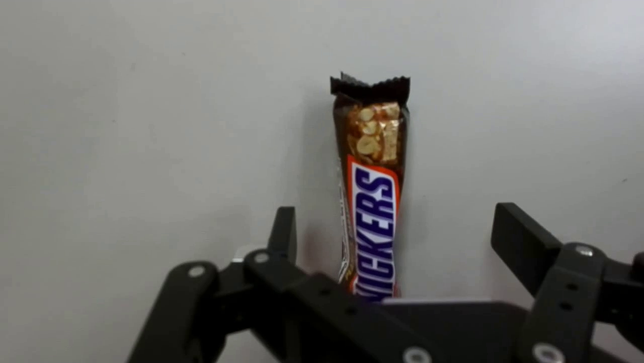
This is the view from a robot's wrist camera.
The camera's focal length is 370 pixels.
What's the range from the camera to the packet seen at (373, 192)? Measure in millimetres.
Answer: About 154 mm.
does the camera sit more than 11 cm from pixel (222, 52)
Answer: Yes.
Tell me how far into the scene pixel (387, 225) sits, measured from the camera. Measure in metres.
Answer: About 0.157 m.
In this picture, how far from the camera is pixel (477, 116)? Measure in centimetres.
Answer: About 17.6 cm.
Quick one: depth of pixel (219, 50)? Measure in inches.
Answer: About 6.4 in.
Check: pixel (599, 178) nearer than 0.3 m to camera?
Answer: Yes.
